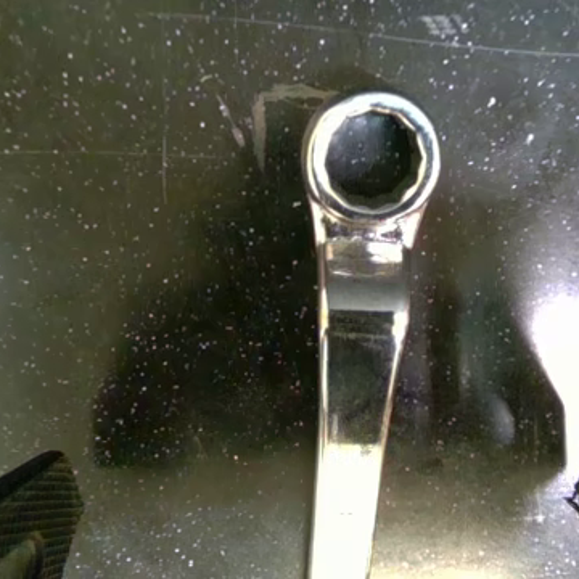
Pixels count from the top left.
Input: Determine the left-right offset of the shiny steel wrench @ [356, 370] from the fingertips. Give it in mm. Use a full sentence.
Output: The lateral shift required before the jaws line up with the shiny steel wrench @ [356, 370] is 6 mm to the right.
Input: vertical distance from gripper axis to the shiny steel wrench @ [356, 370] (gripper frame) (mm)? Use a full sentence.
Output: In the eye-in-hand camera, the up/down gap between the gripper's aim and the shiny steel wrench @ [356, 370] is 22 mm up.
